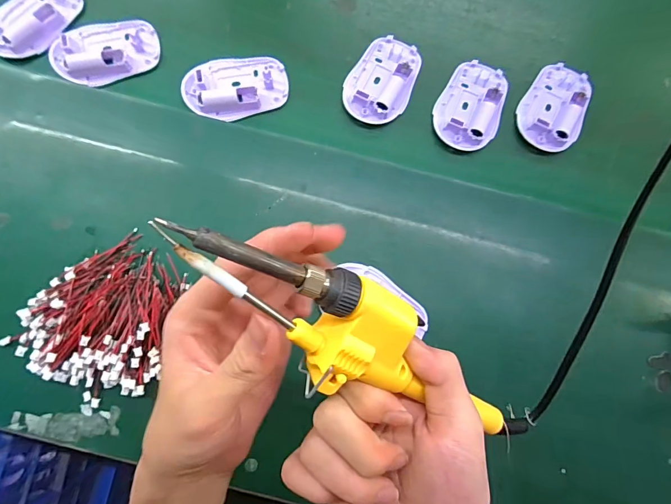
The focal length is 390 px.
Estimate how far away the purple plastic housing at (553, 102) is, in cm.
38.1
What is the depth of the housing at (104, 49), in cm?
37.2
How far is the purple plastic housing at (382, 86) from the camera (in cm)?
37.6
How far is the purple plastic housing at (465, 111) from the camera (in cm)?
37.7
